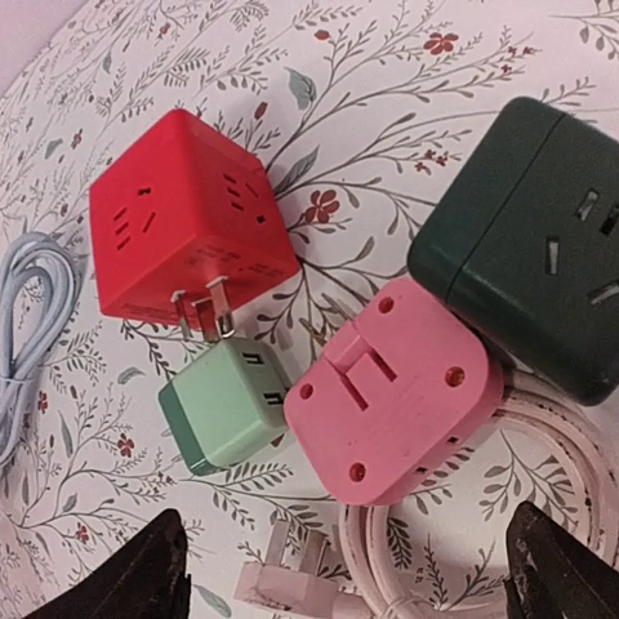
<question>Which of the red cube adapter @ (186, 218) or the pink plastic plug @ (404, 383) does not have the other one to its right, from the camera's view?</question>
<answer>the pink plastic plug</answer>
<question>If fog creeps into the image from the bottom edge, which of the red cube adapter @ (186, 218) or the pink plastic plug is swallowed first?</question>
<answer>the pink plastic plug</answer>
<question>Would it be wrong to say the pink plastic plug is in the right half of the picture?</question>
<answer>no</answer>
<question>Which way should the camera turn, left or right, for the red cube adapter @ (186, 218) to still be visible after whatever is at the centre of the current view has left the frame?</question>
<answer>left</answer>
